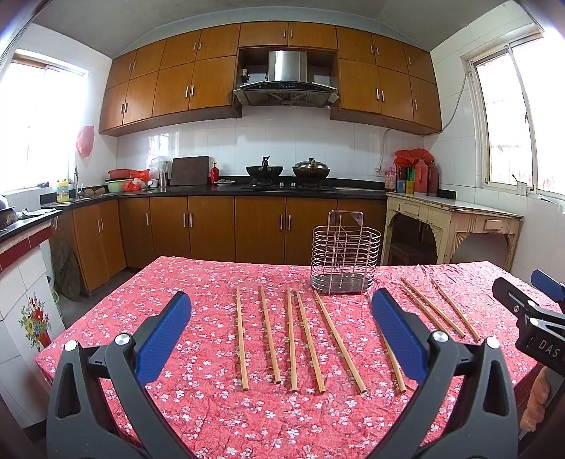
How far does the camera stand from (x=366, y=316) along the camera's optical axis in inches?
14.08

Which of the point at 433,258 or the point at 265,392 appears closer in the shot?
the point at 265,392

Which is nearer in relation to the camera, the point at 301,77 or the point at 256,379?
the point at 256,379

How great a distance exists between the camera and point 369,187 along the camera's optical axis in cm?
206.5

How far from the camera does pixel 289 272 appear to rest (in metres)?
0.55

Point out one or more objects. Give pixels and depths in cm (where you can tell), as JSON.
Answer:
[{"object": "cream side table", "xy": [456, 219], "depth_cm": 76.5}, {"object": "empty wire utensil basket", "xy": [346, 258]}, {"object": "red flowered cloth", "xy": [219, 417]}]

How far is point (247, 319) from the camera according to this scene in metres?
0.35

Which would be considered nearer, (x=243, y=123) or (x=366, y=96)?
(x=366, y=96)

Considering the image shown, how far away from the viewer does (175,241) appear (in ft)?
5.35

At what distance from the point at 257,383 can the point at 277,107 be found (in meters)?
2.19

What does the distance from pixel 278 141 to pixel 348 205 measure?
3.153 feet

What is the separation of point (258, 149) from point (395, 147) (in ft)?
4.70

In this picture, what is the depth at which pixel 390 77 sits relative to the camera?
1468 mm

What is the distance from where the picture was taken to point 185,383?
199 mm

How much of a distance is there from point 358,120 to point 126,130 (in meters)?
2.45

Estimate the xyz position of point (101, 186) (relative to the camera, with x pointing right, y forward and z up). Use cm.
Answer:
(-199.3, 176.1, 47.5)

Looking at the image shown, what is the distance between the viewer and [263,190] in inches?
62.69

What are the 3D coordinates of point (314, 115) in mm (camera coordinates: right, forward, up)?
(324, 1928, 1119)
